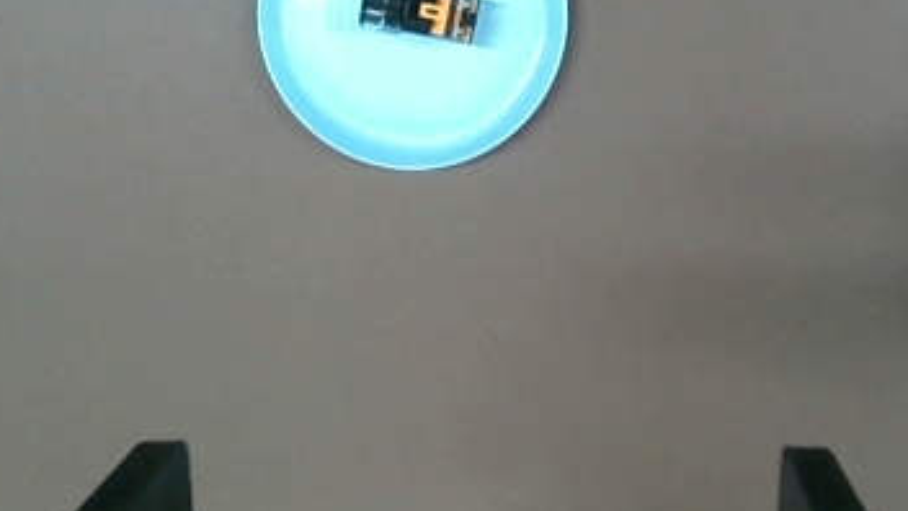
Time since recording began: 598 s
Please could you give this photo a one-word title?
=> Plate
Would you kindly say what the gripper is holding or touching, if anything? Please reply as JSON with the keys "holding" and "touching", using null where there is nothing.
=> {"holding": null, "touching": null}
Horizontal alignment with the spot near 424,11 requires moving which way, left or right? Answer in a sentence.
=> Relative to my fingers, the spot near 424,11 is on my left.
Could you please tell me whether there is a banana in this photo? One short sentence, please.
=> No, there is no banana in the photo.
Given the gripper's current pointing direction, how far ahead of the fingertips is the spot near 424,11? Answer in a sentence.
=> Depth-wise, along the approach, the spot near 424,11 lies in front of the fingers by 420 millimetres.
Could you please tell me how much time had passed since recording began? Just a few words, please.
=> 598 s
